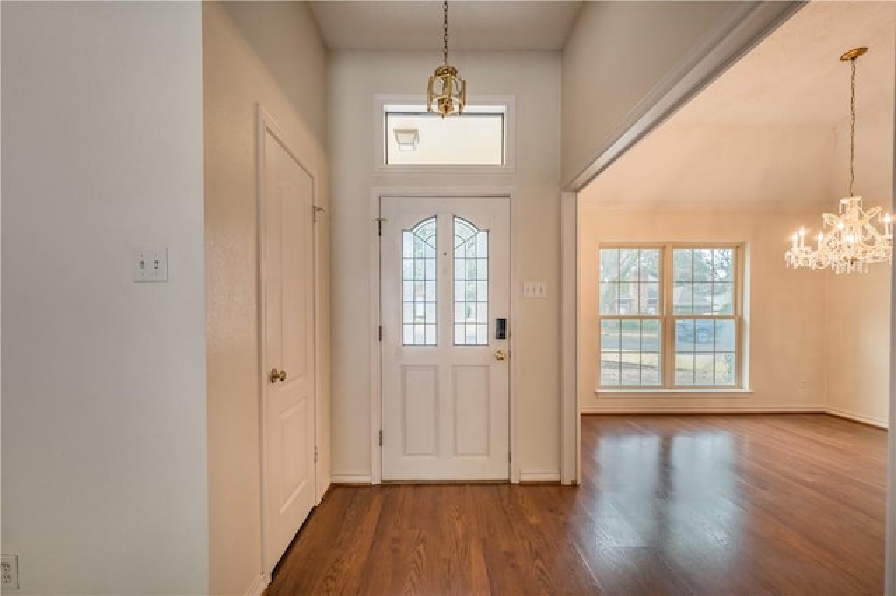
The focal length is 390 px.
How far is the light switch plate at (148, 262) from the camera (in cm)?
137.0
